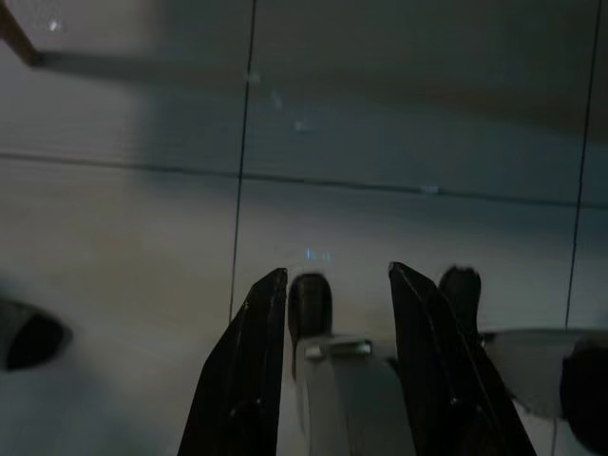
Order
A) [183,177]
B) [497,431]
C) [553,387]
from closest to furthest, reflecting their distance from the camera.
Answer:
1. [497,431]
2. [553,387]
3. [183,177]

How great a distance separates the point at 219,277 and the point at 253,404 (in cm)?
57.5

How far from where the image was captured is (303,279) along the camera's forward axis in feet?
2.062

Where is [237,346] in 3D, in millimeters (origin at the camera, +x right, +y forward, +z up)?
(-15, 80, -25)

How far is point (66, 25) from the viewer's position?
1.957 feet

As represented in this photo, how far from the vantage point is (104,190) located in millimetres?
603

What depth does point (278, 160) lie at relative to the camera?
62.7cm

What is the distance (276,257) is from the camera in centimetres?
63.2

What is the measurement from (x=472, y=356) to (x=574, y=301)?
0.750m

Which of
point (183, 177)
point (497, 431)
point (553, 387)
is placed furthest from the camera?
point (183, 177)

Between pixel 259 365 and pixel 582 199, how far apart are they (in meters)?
0.807

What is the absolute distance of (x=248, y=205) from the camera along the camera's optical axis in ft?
2.055

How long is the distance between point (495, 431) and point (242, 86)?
24.78 inches

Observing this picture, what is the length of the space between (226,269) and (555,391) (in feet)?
1.521

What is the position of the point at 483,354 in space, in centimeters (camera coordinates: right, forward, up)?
(3.6, 7.8, -2.7)

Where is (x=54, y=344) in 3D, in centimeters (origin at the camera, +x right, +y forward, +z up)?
(-39.1, 58.7, -18.5)

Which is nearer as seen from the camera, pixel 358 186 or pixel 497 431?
pixel 497 431

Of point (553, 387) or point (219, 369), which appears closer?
point (219, 369)

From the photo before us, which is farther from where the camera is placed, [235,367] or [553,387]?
[553,387]

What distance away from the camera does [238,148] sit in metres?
0.622

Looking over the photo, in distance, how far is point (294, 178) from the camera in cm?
63.0

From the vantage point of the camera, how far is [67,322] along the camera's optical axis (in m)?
0.602

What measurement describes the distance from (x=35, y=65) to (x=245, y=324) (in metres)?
0.701
